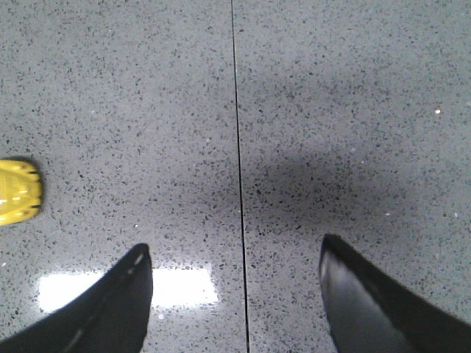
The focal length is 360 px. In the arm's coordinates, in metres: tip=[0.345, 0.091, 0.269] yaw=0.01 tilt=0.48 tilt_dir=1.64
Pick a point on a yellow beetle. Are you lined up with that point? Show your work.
Yellow beetle: pixel (20, 184)
Going straight down, the gripper lands at: (247, 235)
Error right in the picture ≈ -0.163 m
Error up in the picture ≈ 0.041 m
Picture right, in the arm's axes = (cos(yaw), sin(yaw)) = (cos(0.01), sin(0.01)) = (1.000, 0.010)
Picture up, in the arm's axes = (-sin(yaw), cos(yaw)) = (-0.010, 1.000)
Move = error right × picture right + error up × picture up = -0.163 × (1.000, 0.010) + 0.041 × (-0.010, 1.000) = (-0.163, 0.039) m
Goal = tip + move = (0.345, 0.091) + (-0.163, 0.039) = (0.182, 0.130) m
Distance to move = √((-0.163)² + 0.039²) = 0.168 m
Lined up (within 0.02 m)? 0.168 ≥ 0.02, so no
